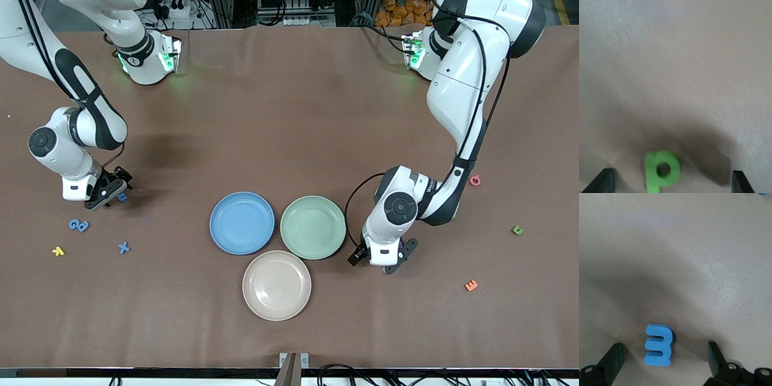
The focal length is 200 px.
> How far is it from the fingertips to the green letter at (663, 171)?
19 millimeters
